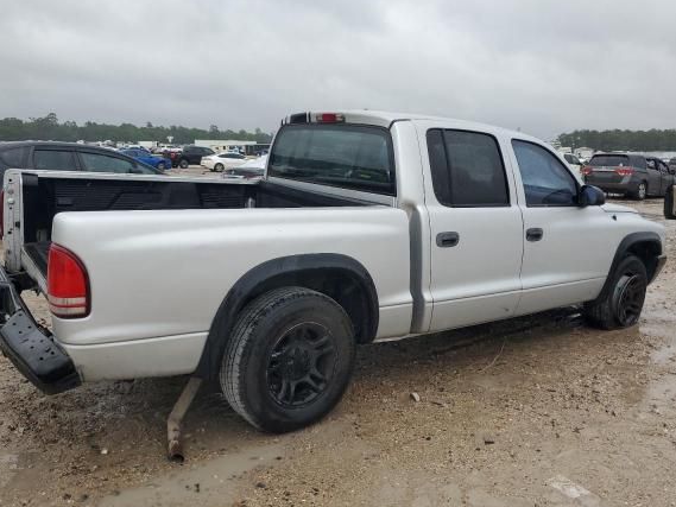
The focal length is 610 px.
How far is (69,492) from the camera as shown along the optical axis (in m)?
2.73

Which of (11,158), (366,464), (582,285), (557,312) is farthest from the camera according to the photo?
(11,158)

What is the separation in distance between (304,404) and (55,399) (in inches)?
63.6

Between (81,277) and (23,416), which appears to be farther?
(23,416)

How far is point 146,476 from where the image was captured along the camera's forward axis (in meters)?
2.88

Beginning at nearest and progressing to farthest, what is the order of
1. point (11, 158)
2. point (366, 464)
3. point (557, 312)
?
point (366, 464), point (557, 312), point (11, 158)

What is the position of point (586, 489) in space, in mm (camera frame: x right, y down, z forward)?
(1174, 1118, 2893)

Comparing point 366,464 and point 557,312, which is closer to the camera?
point 366,464

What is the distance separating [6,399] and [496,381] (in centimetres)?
316

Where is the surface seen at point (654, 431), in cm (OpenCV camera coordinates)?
(180, 102, 351)

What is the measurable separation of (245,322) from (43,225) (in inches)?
73.7

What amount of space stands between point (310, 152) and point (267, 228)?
1.56 m

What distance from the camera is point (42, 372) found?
8.63 ft

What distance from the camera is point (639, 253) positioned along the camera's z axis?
5.56 m

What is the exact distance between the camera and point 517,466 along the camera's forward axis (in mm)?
3078

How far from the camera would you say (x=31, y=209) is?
12.9ft

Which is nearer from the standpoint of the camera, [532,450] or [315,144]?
[532,450]

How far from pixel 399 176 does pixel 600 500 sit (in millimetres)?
1983

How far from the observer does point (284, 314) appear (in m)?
3.06

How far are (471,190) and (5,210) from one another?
9.65ft

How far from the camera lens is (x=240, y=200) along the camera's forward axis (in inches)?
195

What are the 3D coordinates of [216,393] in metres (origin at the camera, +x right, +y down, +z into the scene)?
(-0.77, 0.89, 3.83)

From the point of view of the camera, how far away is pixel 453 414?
365 cm
